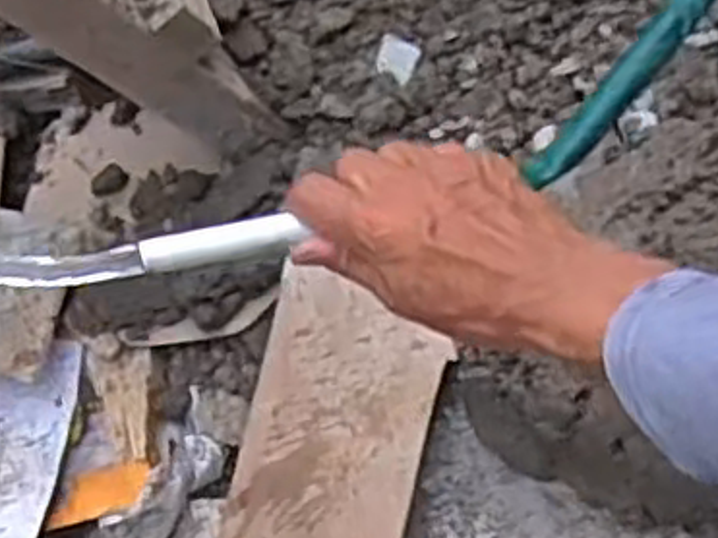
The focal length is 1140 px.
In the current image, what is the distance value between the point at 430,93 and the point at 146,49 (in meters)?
0.212

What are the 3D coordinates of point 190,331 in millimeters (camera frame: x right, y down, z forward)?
(-138, 51, 923)

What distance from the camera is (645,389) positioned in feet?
1.551

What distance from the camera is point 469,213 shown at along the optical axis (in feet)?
1.786

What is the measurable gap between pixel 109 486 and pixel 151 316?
0.159 m

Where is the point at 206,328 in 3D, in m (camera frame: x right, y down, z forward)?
(-0.122, 0.047, 0.900)

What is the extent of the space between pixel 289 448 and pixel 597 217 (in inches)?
10.89

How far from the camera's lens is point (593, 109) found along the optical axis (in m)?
0.615

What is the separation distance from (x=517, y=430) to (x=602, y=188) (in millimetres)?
173

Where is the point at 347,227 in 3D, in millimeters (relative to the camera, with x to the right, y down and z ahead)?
(-6, -19, 556)

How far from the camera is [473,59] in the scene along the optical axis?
2.867 feet

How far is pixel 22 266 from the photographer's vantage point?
57.1 centimetres

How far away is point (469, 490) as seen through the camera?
84.3cm

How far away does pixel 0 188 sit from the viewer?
103.1cm

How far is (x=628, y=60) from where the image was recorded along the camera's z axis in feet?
2.040

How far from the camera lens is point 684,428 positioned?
46.6 cm
